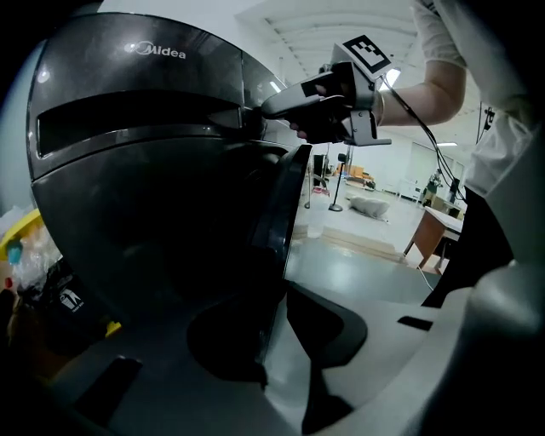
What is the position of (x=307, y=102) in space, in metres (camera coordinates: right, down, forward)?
(0.042, -0.141, 0.122)

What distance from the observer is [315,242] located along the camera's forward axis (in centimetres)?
131.7

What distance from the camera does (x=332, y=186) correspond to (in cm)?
431.7

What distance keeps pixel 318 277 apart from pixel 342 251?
0.511m

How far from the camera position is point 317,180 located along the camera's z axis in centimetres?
267.7

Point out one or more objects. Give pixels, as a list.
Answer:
- washer (128, 102)
- door (285, 200)

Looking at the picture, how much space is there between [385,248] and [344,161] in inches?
66.34

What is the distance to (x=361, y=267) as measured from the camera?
3.492ft

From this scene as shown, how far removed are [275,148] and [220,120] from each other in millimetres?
128

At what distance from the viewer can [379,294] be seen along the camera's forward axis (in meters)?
0.767

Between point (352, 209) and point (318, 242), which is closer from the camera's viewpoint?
point (318, 242)

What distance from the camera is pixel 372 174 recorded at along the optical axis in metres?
5.084

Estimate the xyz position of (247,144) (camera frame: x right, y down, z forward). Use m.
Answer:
(-0.036, -0.103, 0.161)

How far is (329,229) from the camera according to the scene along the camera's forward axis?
1.689 meters

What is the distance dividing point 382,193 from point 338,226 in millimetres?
4760

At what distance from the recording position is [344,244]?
1.373m

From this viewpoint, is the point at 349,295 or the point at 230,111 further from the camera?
the point at 349,295

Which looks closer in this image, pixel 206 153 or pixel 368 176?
pixel 206 153
